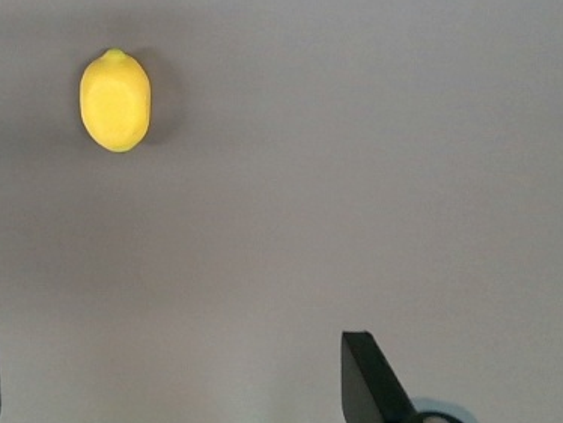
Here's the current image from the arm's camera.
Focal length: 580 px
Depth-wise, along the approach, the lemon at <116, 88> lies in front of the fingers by 0.33m.
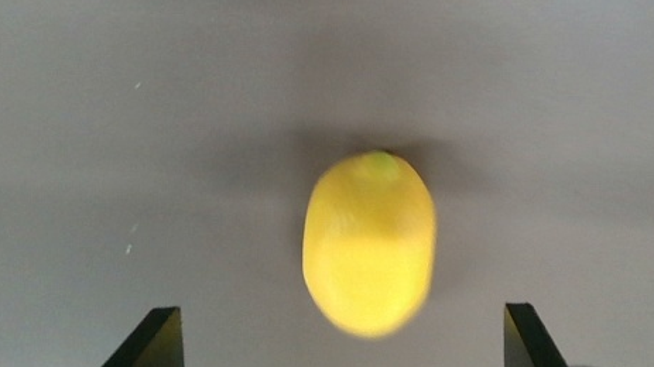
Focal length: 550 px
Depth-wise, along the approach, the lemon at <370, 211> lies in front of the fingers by 0.07m.
